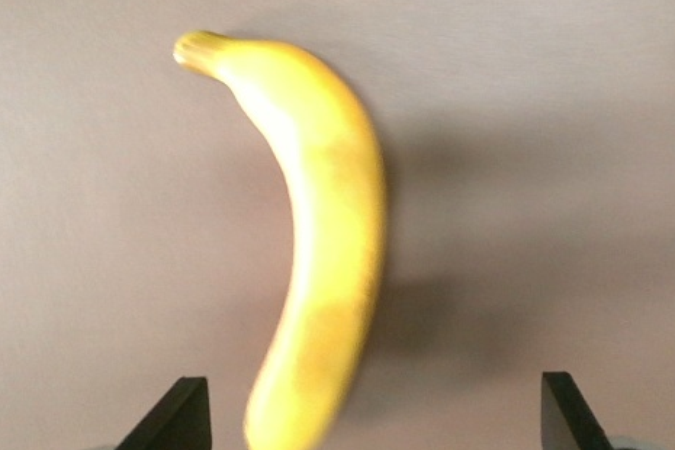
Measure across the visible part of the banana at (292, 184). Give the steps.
Physical span ≈ 15.8 cm
Edges: (266, 41), (335, 416)
Apparent span = √((335 − 266)² + (416 − 41)²) = 381 px
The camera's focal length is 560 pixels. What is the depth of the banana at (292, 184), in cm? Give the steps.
Distance from the camera = focal length × physical span / apparent span = 560 × 15.8 / 381 = 23.2 cm
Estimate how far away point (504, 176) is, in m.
0.240
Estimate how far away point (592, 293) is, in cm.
24.5
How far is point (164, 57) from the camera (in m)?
0.245
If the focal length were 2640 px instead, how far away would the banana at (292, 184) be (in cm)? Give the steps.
Distance from the camera = focal length × physical span / apparent span = 2640 × 15.8 / 381 = 109.5 cm
